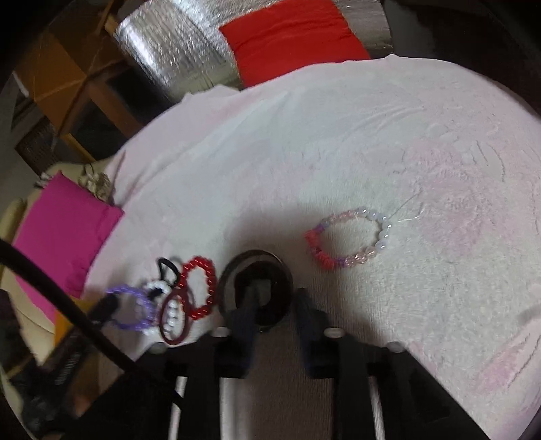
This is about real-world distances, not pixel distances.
range the spot at pixel (235, 249) to the spot at pixel (257, 270)	40mm
the spot at pixel (195, 326) distance to camera	157mm
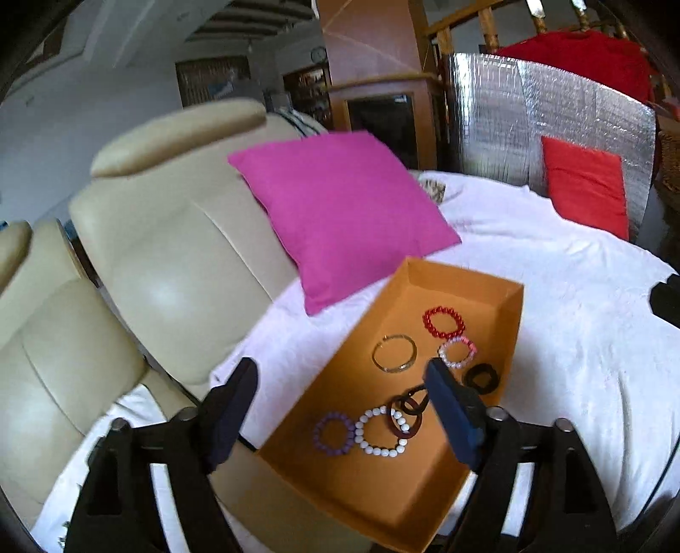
range the silver foil panel @ (531, 119) to the orange box @ (508, 323)	948mm
the silver foil panel @ (531, 119) distance to camera	651mm
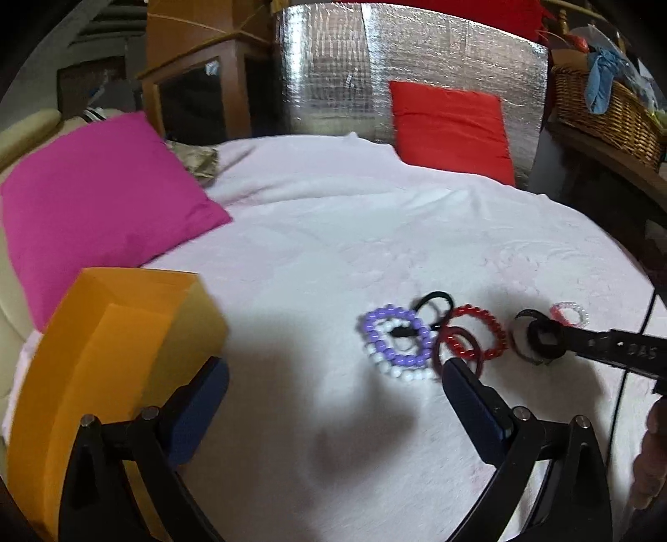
range the spot at pixel (467, 278) to the red cushion @ (450, 125)	626mm
the red cushion @ (450, 125) distance to camera	600mm
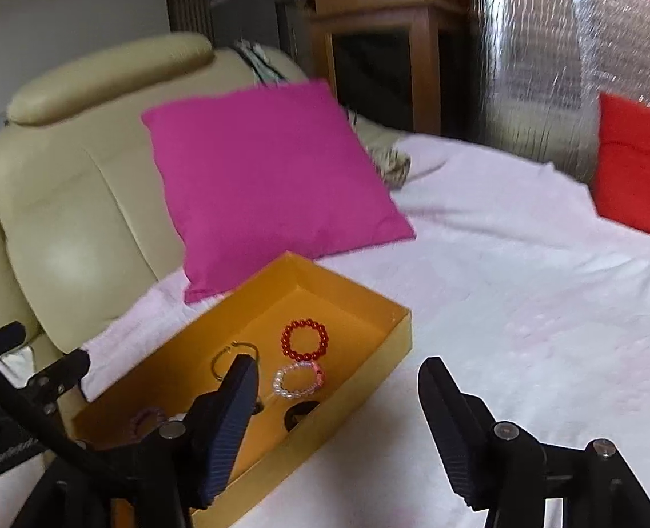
range the cream leather sofa @ (61, 198) to the spot at pixel (539, 352)	764mm
the white cloth @ (586, 324) distance to camera	360mm
